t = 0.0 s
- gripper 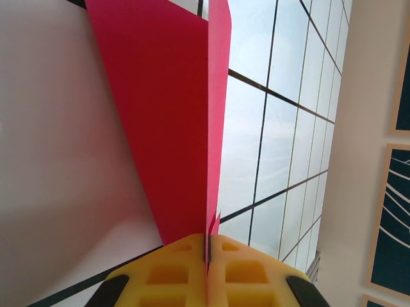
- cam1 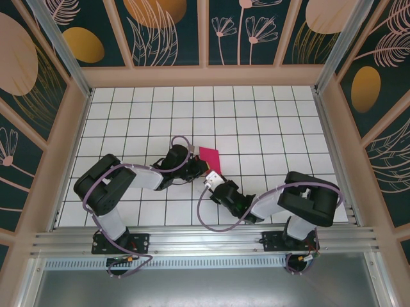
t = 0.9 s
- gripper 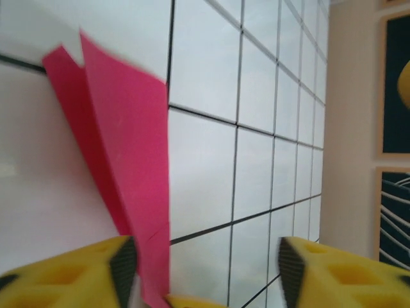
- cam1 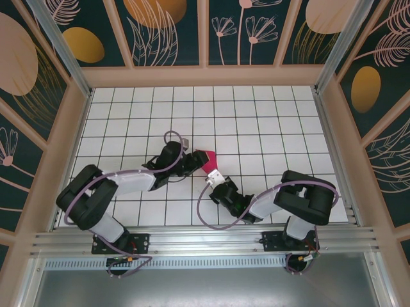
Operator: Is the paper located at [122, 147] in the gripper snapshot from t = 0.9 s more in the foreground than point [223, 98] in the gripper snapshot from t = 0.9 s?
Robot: Yep.
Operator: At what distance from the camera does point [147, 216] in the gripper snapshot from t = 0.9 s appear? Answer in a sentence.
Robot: Point [147, 216] in the gripper snapshot from t = 0.9 s sits 16.9 centimeters from the camera.
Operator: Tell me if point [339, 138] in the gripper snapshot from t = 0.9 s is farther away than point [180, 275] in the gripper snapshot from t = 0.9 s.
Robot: Yep.
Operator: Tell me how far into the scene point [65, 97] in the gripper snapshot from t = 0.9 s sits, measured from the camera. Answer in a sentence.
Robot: Judging by eye, point [65, 97] in the gripper snapshot from t = 0.9 s is 12.3 centimeters from the camera.
